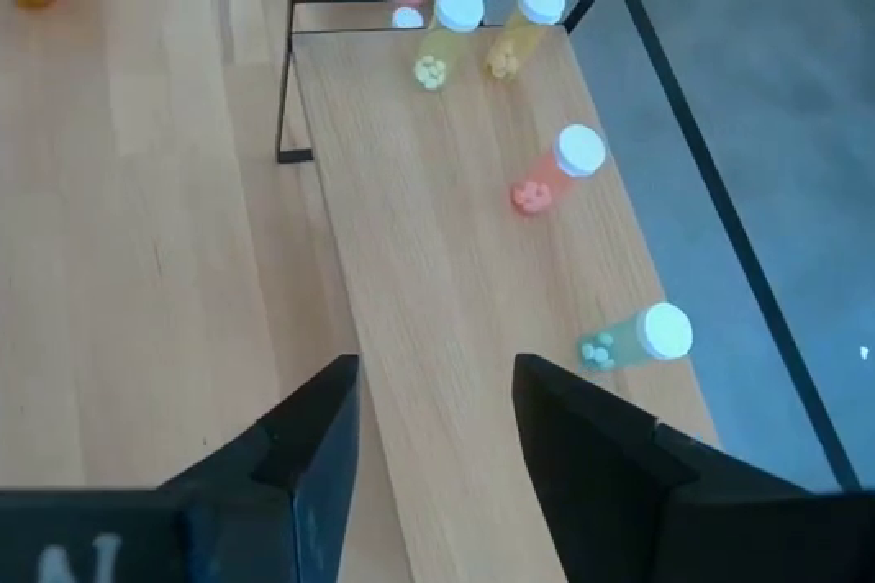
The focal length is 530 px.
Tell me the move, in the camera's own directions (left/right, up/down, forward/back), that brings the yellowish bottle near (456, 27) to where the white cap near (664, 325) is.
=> Right 95 mm; down 158 mm; back 30 mm
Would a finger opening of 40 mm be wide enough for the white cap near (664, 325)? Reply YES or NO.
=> YES
